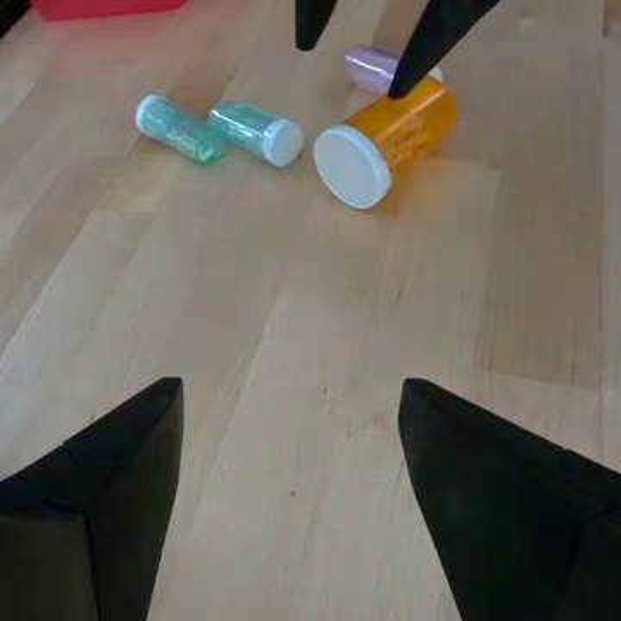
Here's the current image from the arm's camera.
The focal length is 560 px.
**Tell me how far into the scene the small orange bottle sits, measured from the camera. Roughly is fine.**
The estimated depth of the small orange bottle from the camera is 27 cm.

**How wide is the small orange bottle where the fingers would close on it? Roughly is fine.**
To grasp the small orange bottle, the gripper must open about 4 cm.

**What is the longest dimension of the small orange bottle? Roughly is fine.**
The maximum extent of the small orange bottle is roughly 8 cm.

